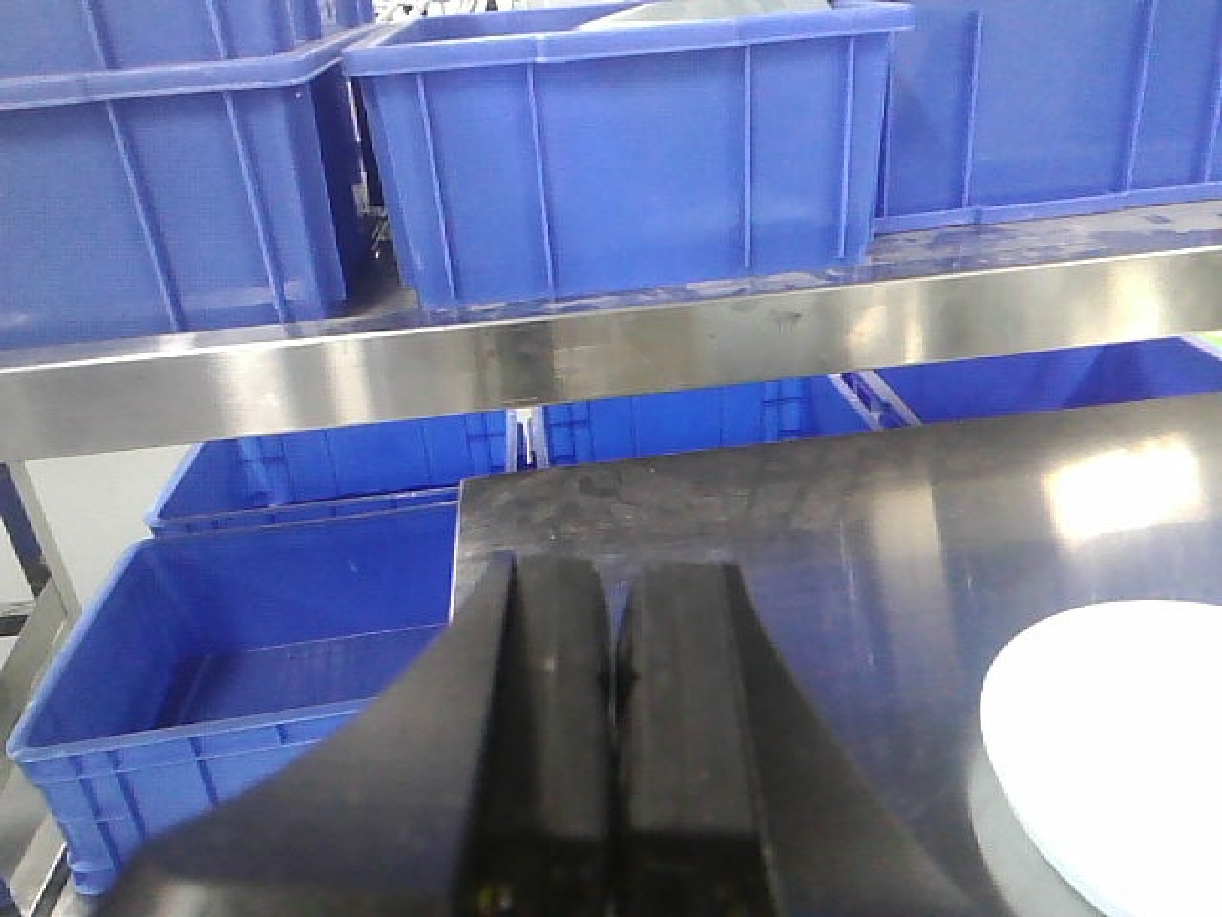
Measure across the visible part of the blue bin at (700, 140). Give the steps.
Real size: about 32.7 cm
Opposite edges: (379, 167), (881, 125)
Apparent size = sqrt((881 - 379)^2 + (167 - 125)^2) = 504 px
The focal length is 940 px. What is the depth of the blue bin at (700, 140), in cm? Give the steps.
Depth = focal length * real size / apparent size = 940 * 32.7 / 504 = 61.0 cm
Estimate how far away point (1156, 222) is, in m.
0.687
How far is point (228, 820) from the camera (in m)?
0.063
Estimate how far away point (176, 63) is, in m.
0.554
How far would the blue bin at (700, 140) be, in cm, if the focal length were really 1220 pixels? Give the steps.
Depth = focal length * real size / apparent size = 1220 * 32.7 / 504 = 79.2 cm
